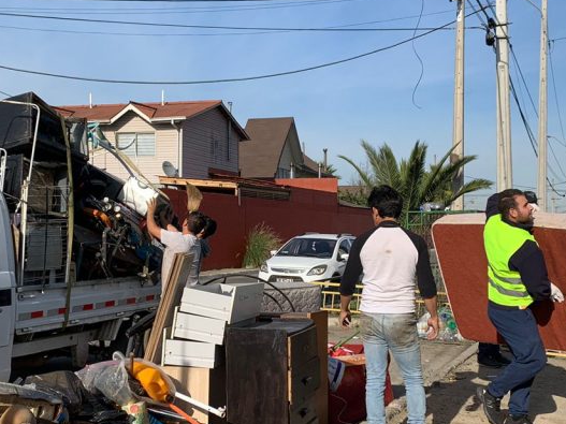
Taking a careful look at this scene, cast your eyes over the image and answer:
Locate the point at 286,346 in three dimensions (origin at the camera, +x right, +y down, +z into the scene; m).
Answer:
(0.02, 0.90, 5.25)

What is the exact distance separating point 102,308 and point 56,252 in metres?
0.80

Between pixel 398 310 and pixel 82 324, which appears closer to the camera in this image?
pixel 398 310

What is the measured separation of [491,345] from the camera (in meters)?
9.70

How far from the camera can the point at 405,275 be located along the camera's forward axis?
5.80 m

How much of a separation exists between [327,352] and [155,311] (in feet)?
10.6

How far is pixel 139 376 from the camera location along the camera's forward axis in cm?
504

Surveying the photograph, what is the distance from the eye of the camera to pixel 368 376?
5.92 metres

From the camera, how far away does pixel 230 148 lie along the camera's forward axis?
41.7 metres

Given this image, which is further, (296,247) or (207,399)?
(296,247)

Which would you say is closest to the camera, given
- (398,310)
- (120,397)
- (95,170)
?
(120,397)

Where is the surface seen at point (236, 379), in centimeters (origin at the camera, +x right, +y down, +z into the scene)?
(-32, 115, 533)

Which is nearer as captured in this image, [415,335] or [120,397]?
[120,397]

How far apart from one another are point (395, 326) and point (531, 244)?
151 cm

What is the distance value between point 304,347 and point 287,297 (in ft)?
5.14

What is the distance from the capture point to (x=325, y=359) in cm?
633

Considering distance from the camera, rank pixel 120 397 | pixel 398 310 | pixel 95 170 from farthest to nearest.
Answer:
pixel 95 170 → pixel 398 310 → pixel 120 397

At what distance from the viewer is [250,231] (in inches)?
1059

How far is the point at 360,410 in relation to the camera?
707cm

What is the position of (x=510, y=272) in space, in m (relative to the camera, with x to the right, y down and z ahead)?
(1.88, 0.50, 6.56)

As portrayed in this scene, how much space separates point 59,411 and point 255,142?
5008cm

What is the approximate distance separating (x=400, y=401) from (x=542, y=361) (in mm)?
1545

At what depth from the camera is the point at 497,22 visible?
1712 centimetres
